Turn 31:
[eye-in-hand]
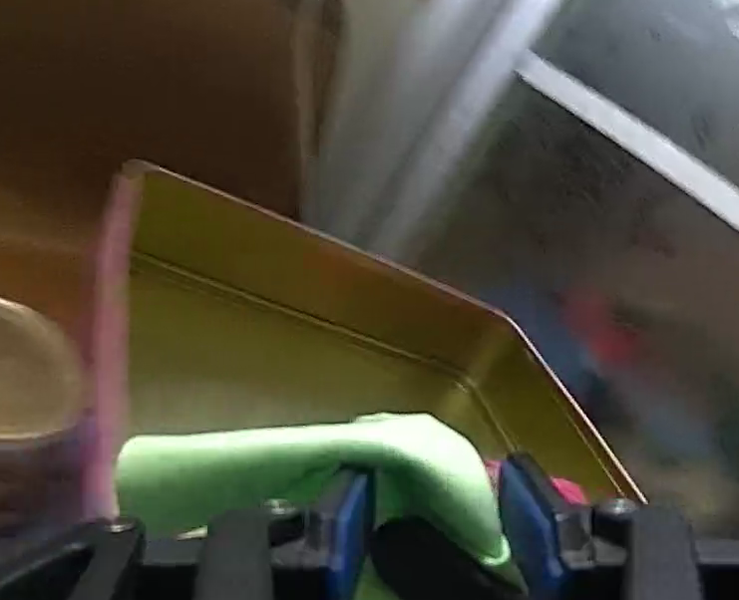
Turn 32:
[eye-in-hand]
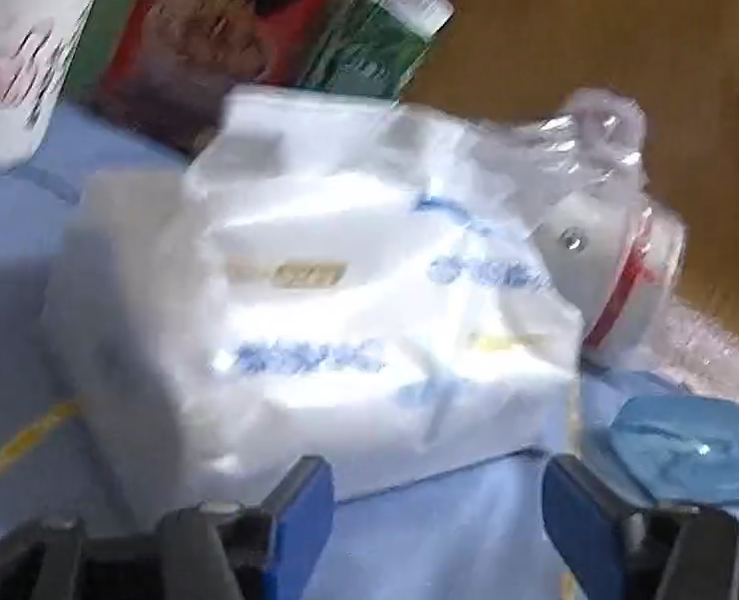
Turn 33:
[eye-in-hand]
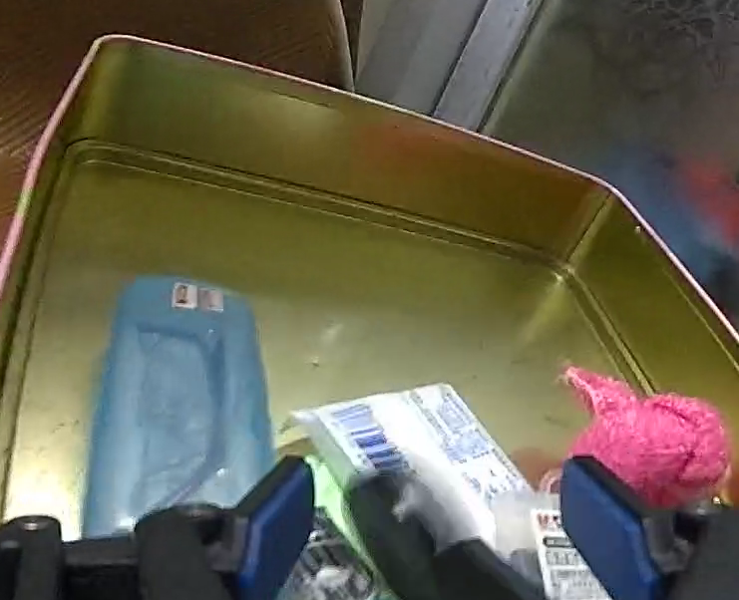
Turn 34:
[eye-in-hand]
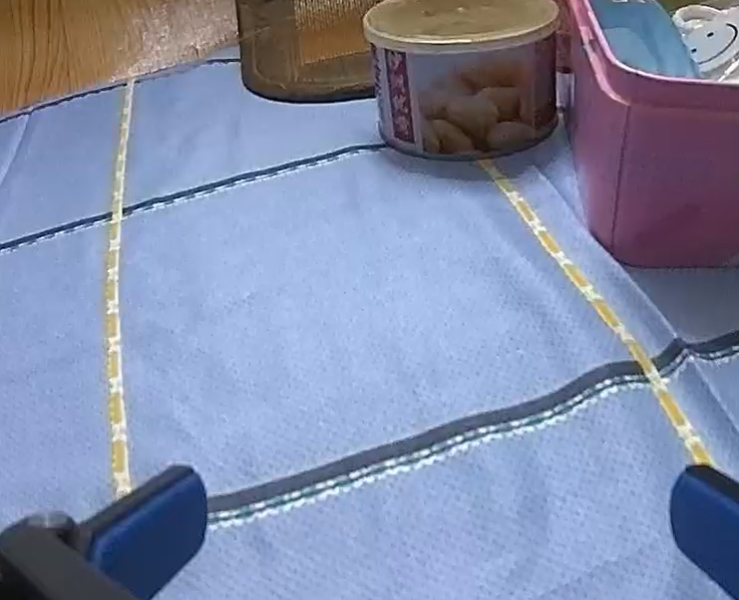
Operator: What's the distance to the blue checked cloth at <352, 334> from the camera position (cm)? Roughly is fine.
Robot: Approx. 23 centimetres.
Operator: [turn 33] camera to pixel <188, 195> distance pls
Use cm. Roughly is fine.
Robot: Approx. 36 centimetres.
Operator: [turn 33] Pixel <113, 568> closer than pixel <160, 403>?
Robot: Yes.
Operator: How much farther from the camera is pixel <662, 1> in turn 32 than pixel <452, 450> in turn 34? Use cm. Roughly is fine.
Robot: 21 centimetres.
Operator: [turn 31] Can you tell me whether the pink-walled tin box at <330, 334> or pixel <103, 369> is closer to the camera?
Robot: Pixel <103, 369>.
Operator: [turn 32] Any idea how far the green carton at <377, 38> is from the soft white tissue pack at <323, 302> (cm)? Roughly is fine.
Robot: Approx. 20 centimetres.
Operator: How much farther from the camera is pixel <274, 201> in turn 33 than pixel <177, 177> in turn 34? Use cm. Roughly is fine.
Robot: 7 centimetres.
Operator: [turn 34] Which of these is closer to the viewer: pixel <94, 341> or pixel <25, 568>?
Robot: Pixel <25, 568>.
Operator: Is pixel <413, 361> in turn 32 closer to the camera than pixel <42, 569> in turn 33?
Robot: No.
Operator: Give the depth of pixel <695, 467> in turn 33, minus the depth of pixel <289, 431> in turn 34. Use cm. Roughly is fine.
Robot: 6 centimetres.
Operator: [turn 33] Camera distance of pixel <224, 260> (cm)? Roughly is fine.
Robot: Approx. 33 centimetres.
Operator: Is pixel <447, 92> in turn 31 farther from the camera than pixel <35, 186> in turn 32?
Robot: Yes.
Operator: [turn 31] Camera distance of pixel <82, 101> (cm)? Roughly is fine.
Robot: Approx. 41 centimetres.
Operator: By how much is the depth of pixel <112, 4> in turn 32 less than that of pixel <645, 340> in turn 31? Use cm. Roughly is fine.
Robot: 18 centimetres.
